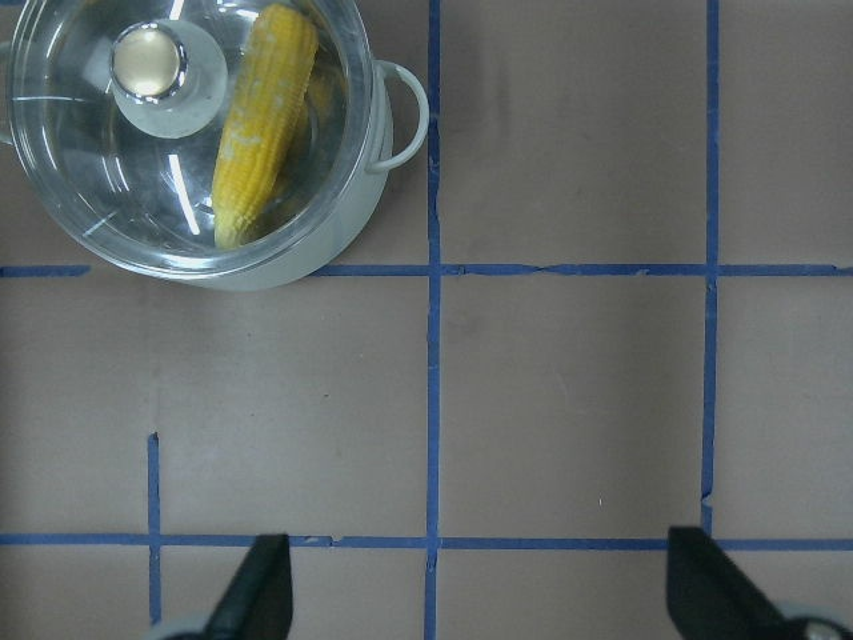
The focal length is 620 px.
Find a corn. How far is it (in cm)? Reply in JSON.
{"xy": [268, 120], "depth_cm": 43.6}
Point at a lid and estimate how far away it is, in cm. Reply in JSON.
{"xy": [81, 187], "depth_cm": 42.3}
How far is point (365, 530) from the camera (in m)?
0.540
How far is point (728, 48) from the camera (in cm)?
52.0
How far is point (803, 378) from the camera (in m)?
0.528
